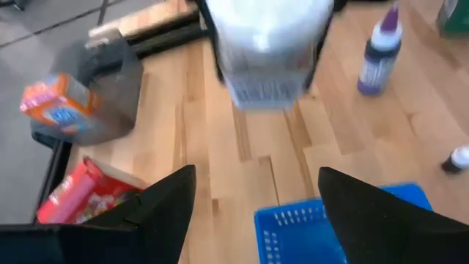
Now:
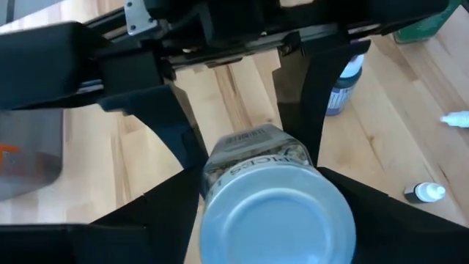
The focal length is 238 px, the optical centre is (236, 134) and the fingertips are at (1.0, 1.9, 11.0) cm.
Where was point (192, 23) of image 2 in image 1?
out of view
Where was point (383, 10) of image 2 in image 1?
out of view
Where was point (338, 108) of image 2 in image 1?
[378, 86]
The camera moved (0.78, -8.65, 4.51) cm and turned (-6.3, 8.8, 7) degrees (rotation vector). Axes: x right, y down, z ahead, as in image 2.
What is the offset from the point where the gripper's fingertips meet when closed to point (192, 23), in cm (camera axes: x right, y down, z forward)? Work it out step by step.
Same point in image 1: out of view, so can't triangulate
Depth by eye ≈ 9.7 cm
Right of the camera = (x - centre x) × depth / focal length = (192 - 236) × 9.7 / 238 = -1.8 cm
Down from the camera = (y - centre y) × depth / focal length = (23 - 134) × 9.7 / 238 = -4.5 cm
Offset = (right, down, depth) - fingertips = (-1.8, -4.5, 9.7) - (1.0, 1.9, 11.0) = (-2.8, -6.4, -1.3) cm
Between the fingers? no
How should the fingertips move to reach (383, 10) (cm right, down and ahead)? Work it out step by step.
Same point in image 1: out of view, so can't triangulate
Depth by eye ≈ 9.7 cm
Right of the camera = (x - centre x) × depth / focal length = (383 - 236) × 9.7 / 238 = 6.0 cm
Down from the camera = (y - centre y) × depth / focal length = (10 - 134) × 9.7 / 238 = -5.1 cm
Offset = (right, down, depth) - fingertips = (6.0, -5.1, 9.7) - (1.0, 1.9, 11.0) = (5.0, -7.0, -1.3) cm
Between the fingers? no
